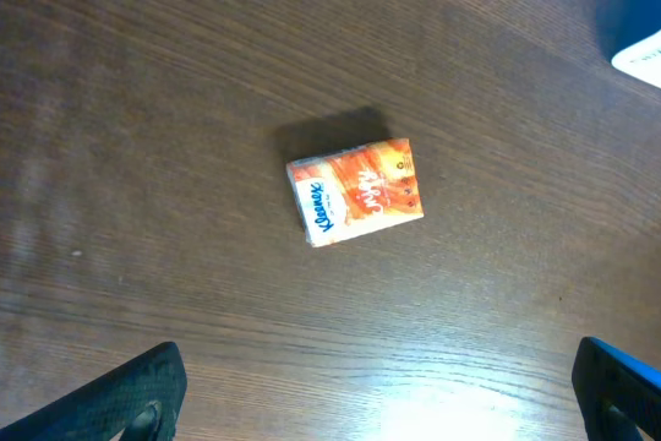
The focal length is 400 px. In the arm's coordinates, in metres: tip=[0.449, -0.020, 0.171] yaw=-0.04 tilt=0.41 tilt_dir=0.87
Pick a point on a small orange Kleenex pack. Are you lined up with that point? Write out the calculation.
Small orange Kleenex pack: at (354, 184)
Going straight down, the gripper lands at: (314, 244)
Gap right in the image: about 0.025 m
Gap up in the image: about 0.036 m
Image right, in the arm's axes = (cos(yaw), sin(yaw)) = (cos(-0.04), sin(-0.04)) = (0.999, -0.040)
Image up, in the arm's axes = (-sin(yaw), cos(yaw)) = (0.040, 0.999)
Move = gap right * image right + gap up * image up = 0.025 * (0.999, -0.040) + 0.036 * (0.040, 0.999) = (0.026, 0.035) m
New position = tip + move = (0.449, -0.020) + (0.026, 0.035) = (0.475, 0.015) m
Length of the move = sqrt(0.026^2 + 0.035^2) = 0.044 m
Lined up (within 0.02 m)? 0.044 >= 0.02, so no
